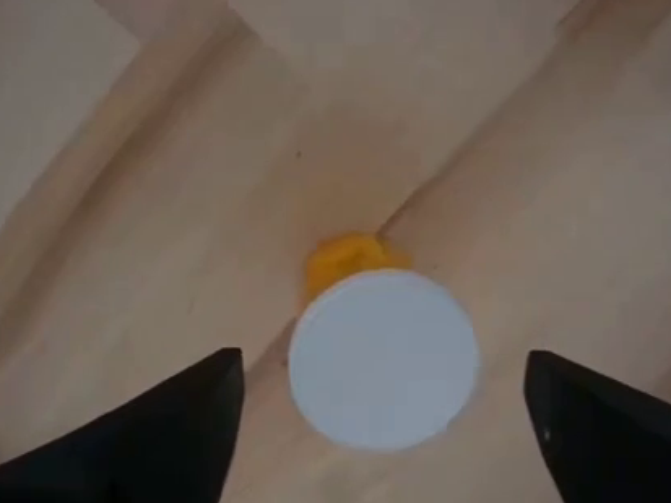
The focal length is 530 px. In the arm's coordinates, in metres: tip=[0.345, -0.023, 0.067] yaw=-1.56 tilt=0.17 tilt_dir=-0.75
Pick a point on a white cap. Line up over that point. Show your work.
White cap: at (384, 352)
Where the gripper would land: (384, 359)
Offset right in the image ≈ -0.001 m
Offset up in the image ≈ 0.002 m
Image right, in the arm's axes = (cos(yaw), sin(yaw)) = (cos(-1.56), sin(-1.56)) = (0.011, -1.000)
Image up, in the arm's axes = (-sin(yaw), cos(yaw)) = (1.000, 0.011)
Move = offset right × image right + offset up × image up = -0.001 × (0.011, -1.000) + 0.002 × (1.000, 0.011) = (0.002, 0.001) m
Target = tip + move = (0.345, -0.023) + (0.002, 0.001) = (0.347, -0.022) m
Distance to move = √(0.002² + 0.001²) = 0.002 m
Lined up to begin with (within 0.02 m)? 0.002 < 0.02, so yes
